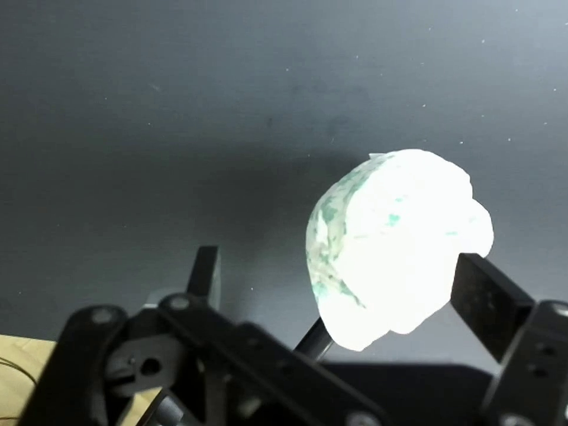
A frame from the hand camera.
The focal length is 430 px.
### Please report the distance between the lens and the cloth at (x=404, y=243). Tell me briefly.
I'd estimate 25.6 cm.

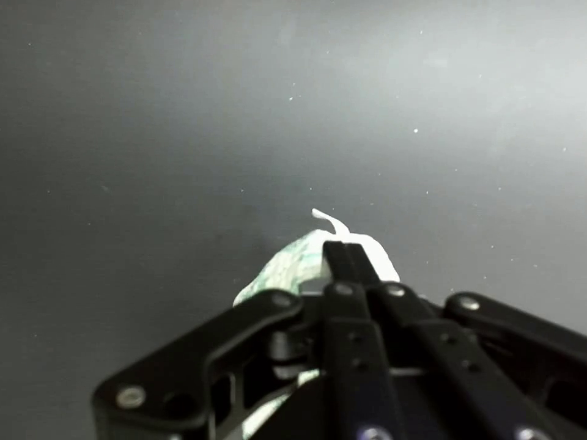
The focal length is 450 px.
### Please report the distance between the lens and point (x=402, y=240). Tell me briefly.
I'd estimate 44.4 cm.

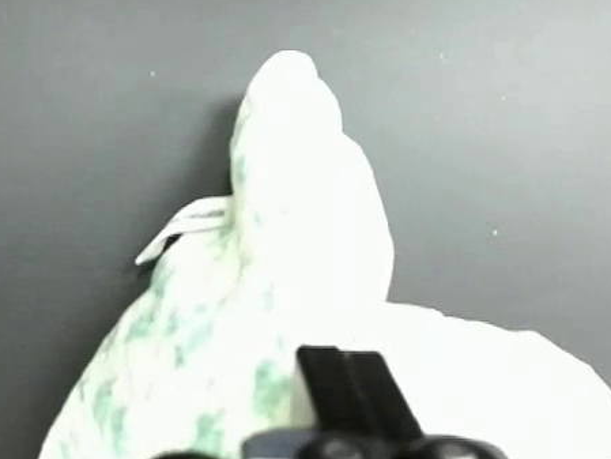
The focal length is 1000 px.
### Please report the distance between the lens and point (x=53, y=343). Tell me briefly.
I'd estimate 31.1 cm.

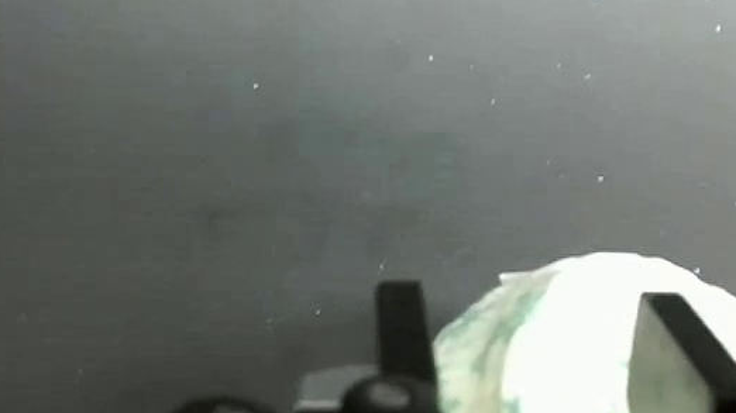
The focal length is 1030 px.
### Please report the distance between the lens and point (x=571, y=65). Tell me briefly.
I'd estimate 39.1 cm.

